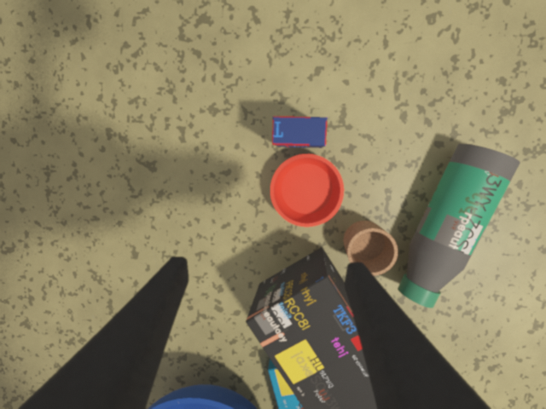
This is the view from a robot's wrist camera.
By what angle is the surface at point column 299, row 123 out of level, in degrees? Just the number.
0
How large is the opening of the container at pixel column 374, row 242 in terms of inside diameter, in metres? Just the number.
0.033
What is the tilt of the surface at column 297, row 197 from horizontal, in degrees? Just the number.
0
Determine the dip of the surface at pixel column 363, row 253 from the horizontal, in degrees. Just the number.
0
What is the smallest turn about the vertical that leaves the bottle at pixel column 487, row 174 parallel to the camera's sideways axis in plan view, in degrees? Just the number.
69
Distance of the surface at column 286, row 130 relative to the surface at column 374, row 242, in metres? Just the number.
0.129
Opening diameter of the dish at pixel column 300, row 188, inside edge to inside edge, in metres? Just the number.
0.054
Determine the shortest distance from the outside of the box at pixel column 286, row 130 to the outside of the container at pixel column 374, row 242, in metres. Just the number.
0.071
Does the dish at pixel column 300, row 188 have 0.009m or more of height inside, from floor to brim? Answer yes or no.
Yes.
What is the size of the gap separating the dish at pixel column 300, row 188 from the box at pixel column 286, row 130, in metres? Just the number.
0.005
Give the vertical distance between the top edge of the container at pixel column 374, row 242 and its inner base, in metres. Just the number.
0.029
